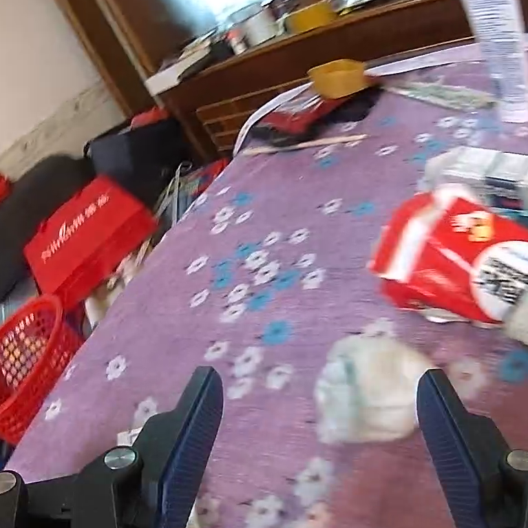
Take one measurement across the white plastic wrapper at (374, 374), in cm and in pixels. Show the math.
Physical size ≈ 5.1 cm
Opposite edges: (374, 336), (374, 441)
Apparent size = 441 − 336 = 105 px
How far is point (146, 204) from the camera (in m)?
1.254
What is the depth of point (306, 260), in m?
0.360
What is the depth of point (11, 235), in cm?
109.0
